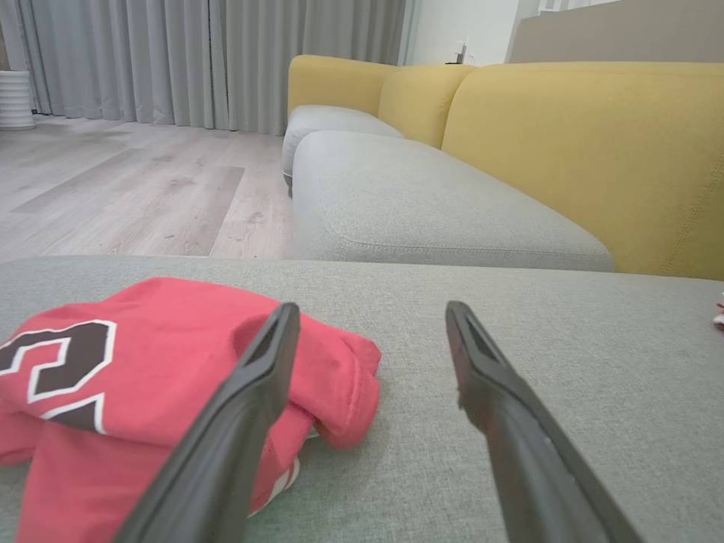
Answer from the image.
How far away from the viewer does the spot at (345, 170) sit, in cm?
83.6 centimetres
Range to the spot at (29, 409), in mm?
129 millimetres
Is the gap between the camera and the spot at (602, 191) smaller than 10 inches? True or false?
false
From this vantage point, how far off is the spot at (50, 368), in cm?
14.0 centimetres
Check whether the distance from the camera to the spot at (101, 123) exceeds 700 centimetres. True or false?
false
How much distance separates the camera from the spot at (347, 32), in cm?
318.4 centimetres
